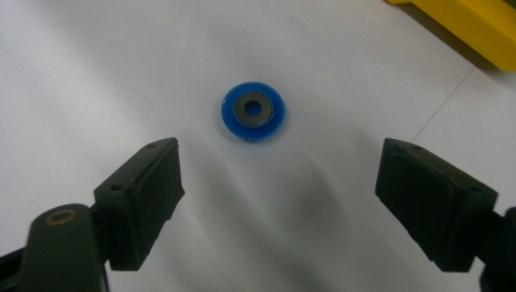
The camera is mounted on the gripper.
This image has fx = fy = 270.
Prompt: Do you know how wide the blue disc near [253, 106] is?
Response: ~2.8 centimetres.

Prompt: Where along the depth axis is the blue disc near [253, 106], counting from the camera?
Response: ~12.3 centimetres.

